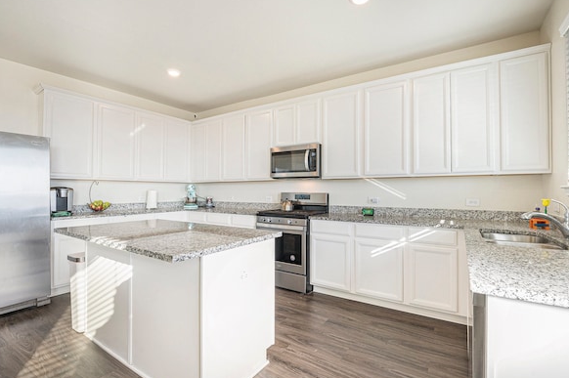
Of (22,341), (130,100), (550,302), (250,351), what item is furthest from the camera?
(130,100)

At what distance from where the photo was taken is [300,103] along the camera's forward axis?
12.0 ft

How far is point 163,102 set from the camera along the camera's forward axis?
4778mm

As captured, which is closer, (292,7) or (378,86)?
(292,7)

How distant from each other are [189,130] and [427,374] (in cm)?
476

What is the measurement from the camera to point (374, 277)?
2.81m

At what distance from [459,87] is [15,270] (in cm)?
481

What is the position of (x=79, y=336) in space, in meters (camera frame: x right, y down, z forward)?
(-1.69, 1.22, 2.29)

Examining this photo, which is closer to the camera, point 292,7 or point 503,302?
point 503,302

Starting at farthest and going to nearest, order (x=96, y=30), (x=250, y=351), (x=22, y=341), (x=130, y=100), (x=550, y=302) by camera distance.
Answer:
(x=130, y=100) → (x=96, y=30) → (x=22, y=341) → (x=250, y=351) → (x=550, y=302)

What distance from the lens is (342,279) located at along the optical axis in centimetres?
301

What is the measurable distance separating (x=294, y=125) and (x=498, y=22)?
2313 millimetres

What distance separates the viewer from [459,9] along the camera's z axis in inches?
88.7

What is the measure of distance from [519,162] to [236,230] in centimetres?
257

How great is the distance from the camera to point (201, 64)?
3356mm

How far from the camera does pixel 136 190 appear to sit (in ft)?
14.7

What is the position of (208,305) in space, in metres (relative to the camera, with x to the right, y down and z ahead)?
(-0.40, 0.62, 1.46)

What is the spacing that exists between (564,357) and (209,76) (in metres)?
3.97

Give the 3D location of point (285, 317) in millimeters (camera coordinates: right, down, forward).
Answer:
(17, 1238, 2590)

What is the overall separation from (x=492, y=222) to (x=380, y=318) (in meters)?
1.45

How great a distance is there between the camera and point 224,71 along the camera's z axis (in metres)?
3.53

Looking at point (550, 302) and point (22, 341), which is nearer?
point (550, 302)

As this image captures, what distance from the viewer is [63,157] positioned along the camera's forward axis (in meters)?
3.48
